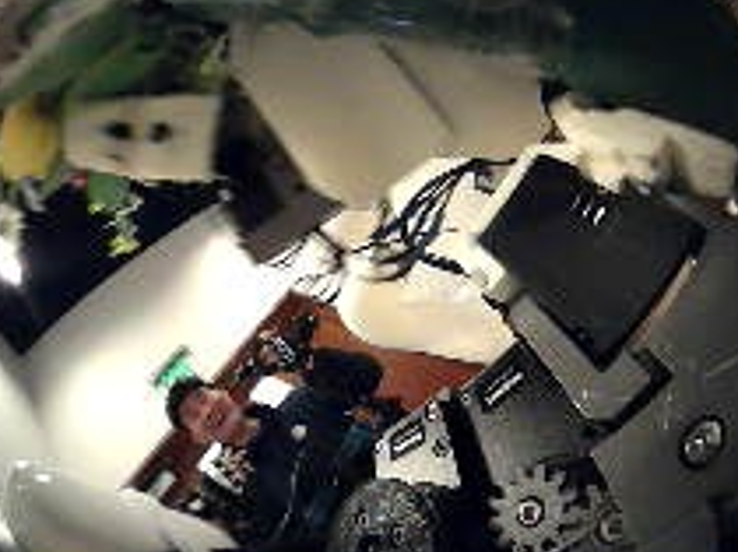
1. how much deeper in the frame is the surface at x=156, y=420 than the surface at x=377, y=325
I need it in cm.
82.7 cm.
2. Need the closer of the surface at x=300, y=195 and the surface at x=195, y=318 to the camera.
The surface at x=300, y=195.
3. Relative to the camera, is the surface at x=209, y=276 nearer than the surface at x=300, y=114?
Nope.
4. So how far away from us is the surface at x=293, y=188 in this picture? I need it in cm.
10.2 cm.
